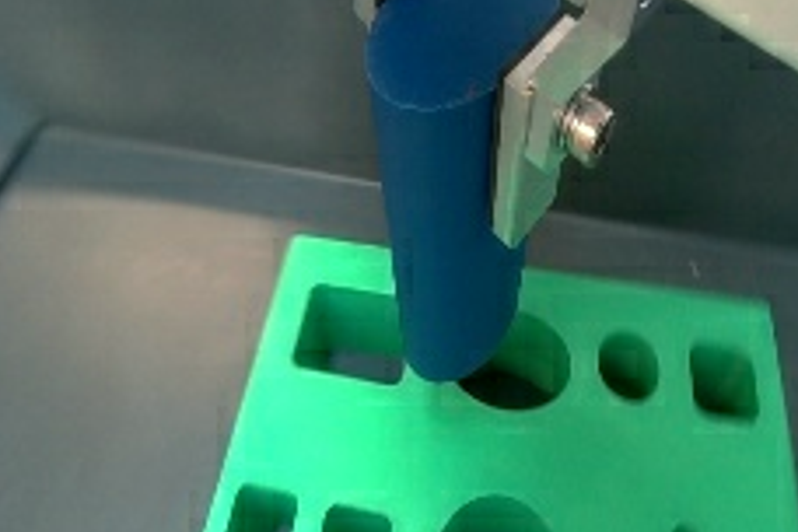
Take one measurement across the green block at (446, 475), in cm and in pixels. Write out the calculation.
True size ≈ 23.3 cm
Edges: (222, 475), (792, 475)
Apparent size = 792 − 222 = 570 px
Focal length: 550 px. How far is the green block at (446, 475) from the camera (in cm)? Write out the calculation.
Distance = focal length × true size / apparent size = 550 × 23.3 / 570 = 22.5 cm
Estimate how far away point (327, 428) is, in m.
0.24
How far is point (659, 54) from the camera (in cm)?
27.4
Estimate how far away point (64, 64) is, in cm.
37.6
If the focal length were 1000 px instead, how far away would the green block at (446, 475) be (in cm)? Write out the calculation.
Distance = focal length × true size / apparent size = 1000 × 23.3 / 570 = 40.9 cm
